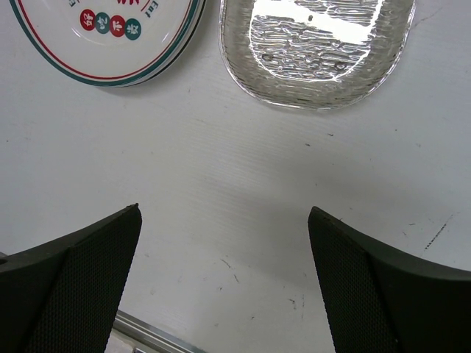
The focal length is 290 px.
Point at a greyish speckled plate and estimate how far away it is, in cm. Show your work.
Location: (311, 54)
Opposite edges: (222, 54), (399, 54)
Apparent size = 399 - 222 = 177 px
Actual size ≈ 14.9 cm
Distance = focal length · actual size / apparent size = 290 · 14.9 / 177 = 24.4 cm
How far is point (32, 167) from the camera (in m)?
0.369
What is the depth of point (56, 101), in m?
0.331
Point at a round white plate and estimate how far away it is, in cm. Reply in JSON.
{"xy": [110, 42], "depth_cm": 27.4}
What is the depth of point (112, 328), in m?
0.413
